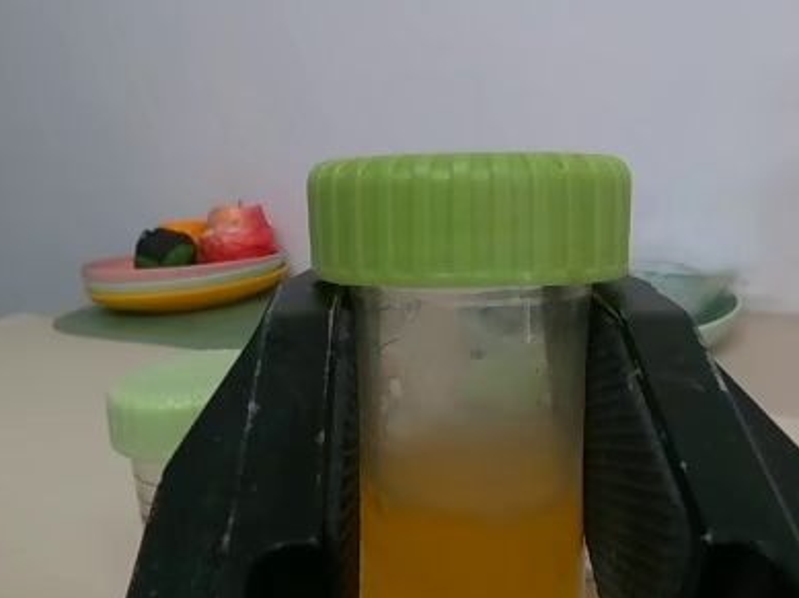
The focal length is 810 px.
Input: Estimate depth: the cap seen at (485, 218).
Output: 3 in, roughly.
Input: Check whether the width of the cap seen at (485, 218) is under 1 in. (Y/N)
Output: Y.
